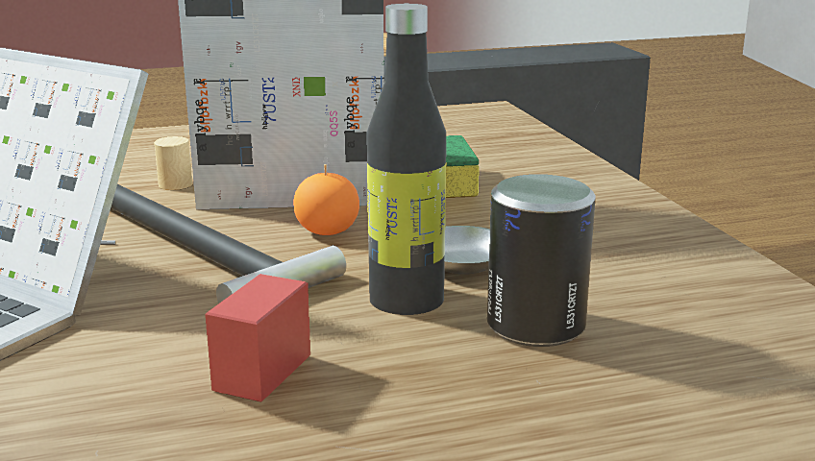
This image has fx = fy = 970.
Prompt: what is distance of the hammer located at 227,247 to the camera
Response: Approx. 819 millimetres.

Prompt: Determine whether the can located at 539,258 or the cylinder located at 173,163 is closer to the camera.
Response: The can.

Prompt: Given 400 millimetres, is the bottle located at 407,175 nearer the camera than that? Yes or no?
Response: No.

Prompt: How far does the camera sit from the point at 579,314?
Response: Approx. 702 millimetres.

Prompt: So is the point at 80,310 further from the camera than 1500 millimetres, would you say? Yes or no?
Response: No.

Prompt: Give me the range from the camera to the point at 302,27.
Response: Approx. 912 millimetres.

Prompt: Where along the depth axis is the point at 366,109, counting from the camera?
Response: Approx. 946 millimetres.

